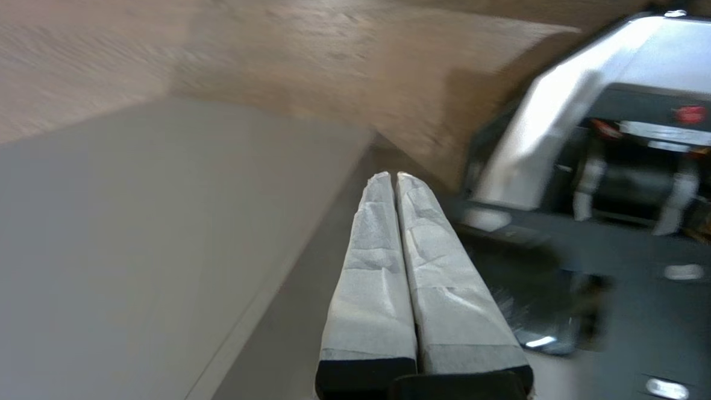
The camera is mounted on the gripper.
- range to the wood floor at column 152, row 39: 1.02 m.
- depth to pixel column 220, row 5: 0.94 m.
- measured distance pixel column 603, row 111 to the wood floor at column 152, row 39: 1.03 m.
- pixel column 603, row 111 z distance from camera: 0.62 m.
